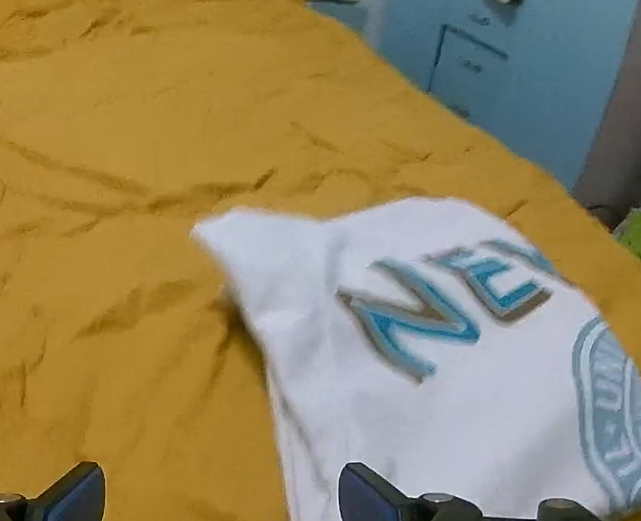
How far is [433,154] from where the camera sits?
0.603m

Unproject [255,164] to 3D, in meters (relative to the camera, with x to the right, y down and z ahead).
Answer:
(-0.059, -0.090, 0.517)

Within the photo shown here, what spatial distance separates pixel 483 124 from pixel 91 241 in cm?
173.0

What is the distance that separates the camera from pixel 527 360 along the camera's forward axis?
0.279 m

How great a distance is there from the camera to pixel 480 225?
1.293 feet

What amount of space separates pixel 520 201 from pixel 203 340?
381 millimetres

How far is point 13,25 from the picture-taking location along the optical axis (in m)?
0.976

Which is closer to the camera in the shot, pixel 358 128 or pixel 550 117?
pixel 358 128

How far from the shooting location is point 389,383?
0.257 meters

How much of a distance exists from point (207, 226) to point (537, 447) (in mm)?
214

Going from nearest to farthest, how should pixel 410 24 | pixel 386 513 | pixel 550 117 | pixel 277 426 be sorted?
pixel 386 513
pixel 277 426
pixel 550 117
pixel 410 24

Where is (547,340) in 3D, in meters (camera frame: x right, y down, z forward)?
(0.129, 0.040, 0.292)

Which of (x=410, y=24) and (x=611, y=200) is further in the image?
(x=410, y=24)

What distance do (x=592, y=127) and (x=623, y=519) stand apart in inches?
56.85

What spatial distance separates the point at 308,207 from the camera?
1.538ft

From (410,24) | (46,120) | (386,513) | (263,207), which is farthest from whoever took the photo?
(410,24)

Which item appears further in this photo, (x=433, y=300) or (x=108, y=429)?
(x=433, y=300)

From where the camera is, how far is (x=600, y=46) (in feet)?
4.387

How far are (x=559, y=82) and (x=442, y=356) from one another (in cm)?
151.5

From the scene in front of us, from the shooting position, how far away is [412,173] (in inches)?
21.69

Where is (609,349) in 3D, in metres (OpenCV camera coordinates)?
(0.175, 0.045, 0.298)

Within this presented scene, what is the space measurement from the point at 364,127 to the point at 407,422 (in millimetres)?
454

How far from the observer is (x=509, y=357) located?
279 mm
